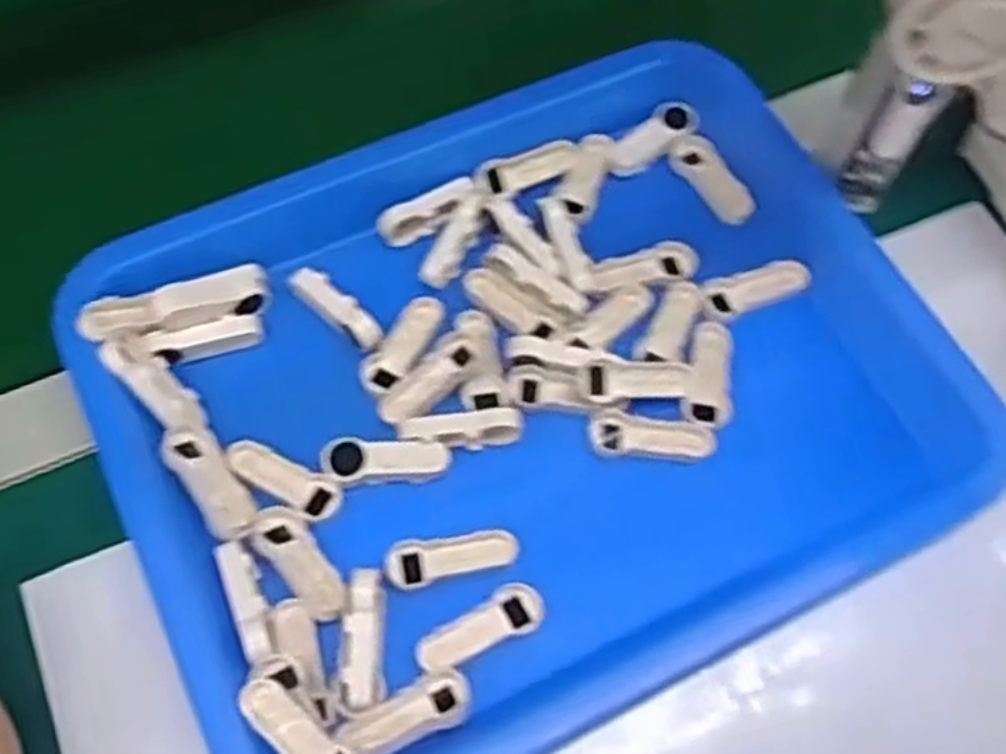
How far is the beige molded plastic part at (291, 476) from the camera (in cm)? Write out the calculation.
Opposite edges: (228, 447), (337, 509)
Real size ~ 5.1 cm
Apparent size = sqrt((337 - 228)**2 + (509 - 447)**2) = 125 px
Focal length ~ 1000 px
Distance = focal length * real size / apparent size = 1000 * 5.1 / 125 = 40.8 cm
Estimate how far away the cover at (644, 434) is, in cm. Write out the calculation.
Opposite edges: (588, 431), (716, 439)
Real size ~ 5.4 cm
Apparent size = sqrt((716 - 588)**2 + (439 - 431)**2) = 128 px
Distance = focal length * real size / apparent size = 1000 * 5.4 / 128 = 42.2 cm
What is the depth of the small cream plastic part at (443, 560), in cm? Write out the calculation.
Opposite edges: (385, 573), (517, 540)
Real size ~ 5.3 cm
Apparent size = sqrt((517 - 385)**2 + (573 - 540)**2) = 136 px
Distance = focal length * real size / apparent size = 1000 * 5.3 / 136 = 39.0 cm
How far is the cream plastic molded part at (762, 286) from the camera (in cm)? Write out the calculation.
Opposite edges: (705, 304), (811, 273)
Real size ~ 5.0 cm
Apparent size = sqrt((811 - 705)**2 + (304 - 273)**2) = 110 px
Distance = focal length * real size / apparent size = 1000 * 5.0 / 110 = 45.5 cm
